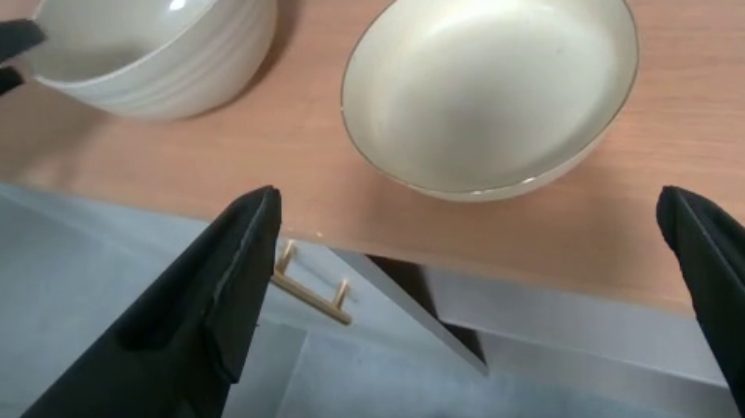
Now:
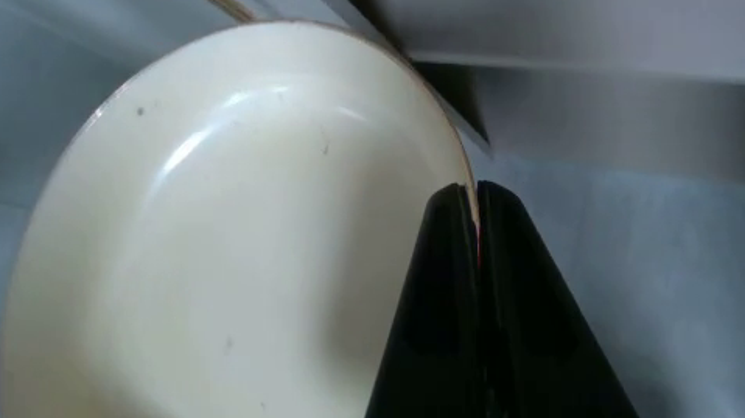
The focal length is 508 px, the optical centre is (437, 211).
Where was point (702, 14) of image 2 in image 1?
[672, 321]
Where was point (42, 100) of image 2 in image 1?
[115, 317]
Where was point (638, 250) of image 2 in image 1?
out of view
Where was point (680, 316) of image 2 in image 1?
out of view
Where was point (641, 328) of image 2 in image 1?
out of view
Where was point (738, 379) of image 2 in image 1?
out of view
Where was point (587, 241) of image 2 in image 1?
out of view
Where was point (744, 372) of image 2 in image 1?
out of view
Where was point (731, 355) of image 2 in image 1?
out of view
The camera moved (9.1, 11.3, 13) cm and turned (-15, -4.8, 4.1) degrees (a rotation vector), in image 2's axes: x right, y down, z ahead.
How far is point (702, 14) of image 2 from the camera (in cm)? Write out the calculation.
In image 1: (672, 321)
Lens distortion: small
Without the rotation = (672, 321) rotated by (15, 4.8, -4.1) degrees = (724, 169)
Parallax in y = 169 - 14 = 155 px
Pixels from centre = 169 - 211 = -42 px
Depth = (focal length * move down - pixels from centre * move ahead) / parallax = (508 * 11.3 - (-42) * 13) / 155 = (5740.4 - (-546)) / 155 = 6286.4 / 155 = 40.6 cm
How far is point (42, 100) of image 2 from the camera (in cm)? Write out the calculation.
In image 1: (115, 317)
Lens distortion: small
Without the rotation = (115, 317) rotated by (15, 4.8, -4.1) degrees = (182, 200)
Parallax in x = 182 - 42 = 140 px
Pixels from centre = 182 - 437 = -255 px
Depth = (focal length * move right - pixels from centre * move ahead) / parallax = (508 * 9.1 - (-255) * 13) / 140 = (4622.8 - (-3315)) / 140 = 7937.8 / 140 = 56.7 cm
